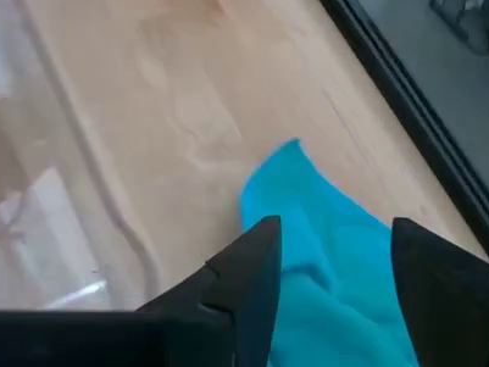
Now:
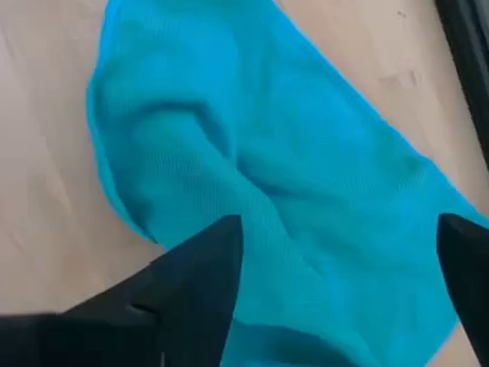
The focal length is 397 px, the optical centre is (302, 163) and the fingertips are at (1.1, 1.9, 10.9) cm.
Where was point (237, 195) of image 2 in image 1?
[358, 328]
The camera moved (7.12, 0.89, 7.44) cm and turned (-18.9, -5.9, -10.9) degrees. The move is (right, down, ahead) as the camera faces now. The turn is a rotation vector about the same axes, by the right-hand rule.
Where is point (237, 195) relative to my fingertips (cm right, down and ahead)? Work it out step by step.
In image 1: (358, 328)
Lens distortion: small
With the camera's turn undone = (358, 328) rotated by (18.9, 5.9, 10.9) degrees = (376, 201)
Shift in x = 376 − 237 = 139 px
Pixels from centre = 376 − 302 = 74 px
Depth = (focal length × move right − pixels from centre × move ahead) / shift = (397 × 7.12 − 74 × 7.44) / 139 = (2826.64 − 550.56) / 139 = 2276.08 / 139 = 16.4 cm
Right of the camera = (x − centre x) × depth / focal length = (237 − 302) × 16.4 / 397 = -2.7 cm
Down from the camera = (y − centre y) × depth / focal length = (195 − 163) × 16.4 / 397 = 1.3 cm
From the fingertips = (right, down, depth) − fingertips = (-2.7, 1.3, 16.4) − (1.1, 1.9, 10.9) = (-3.8, -0.6, 5.5) cm
Between the fingers? no
